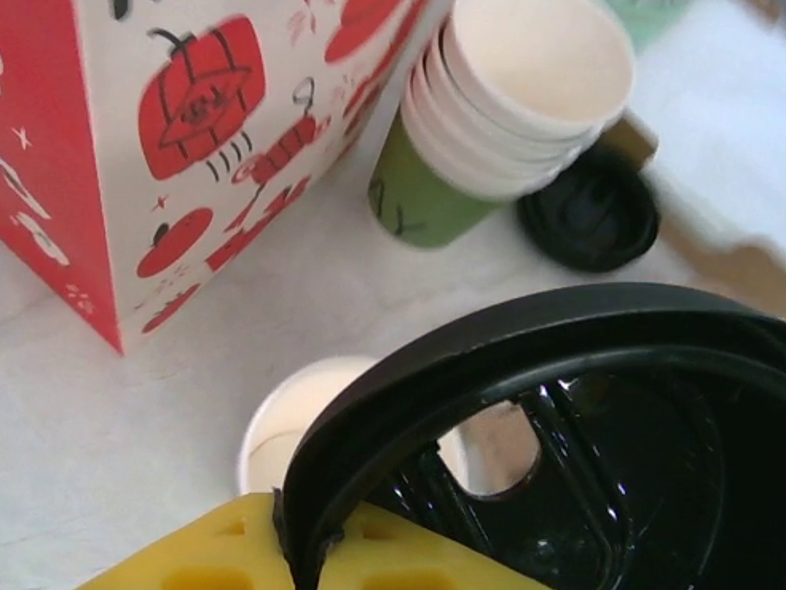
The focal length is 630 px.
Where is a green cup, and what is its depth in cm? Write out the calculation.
Pixel: (413, 203)
Edges: (379, 160), (464, 232)
Apparent size = √((464 - 379)² + (232 - 160)²) = 111 px
True size ≈ 6.3 cm
Depth = focal length · true size / apparent size = 630 · 6.3 / 111 = 35.8 cm
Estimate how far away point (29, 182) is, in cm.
20.7
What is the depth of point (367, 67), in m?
0.270
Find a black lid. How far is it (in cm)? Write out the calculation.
Pixel: (593, 219)
Edges: (546, 252), (642, 182)
Apparent size = √((642 - 546)² + (252 - 182)²) = 119 px
True size ≈ 7.8 cm
Depth = focal length · true size / apparent size = 630 · 7.8 / 119 = 41.3 cm
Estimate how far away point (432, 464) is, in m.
0.092
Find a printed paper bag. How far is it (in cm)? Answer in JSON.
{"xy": [137, 83], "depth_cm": 14.3}
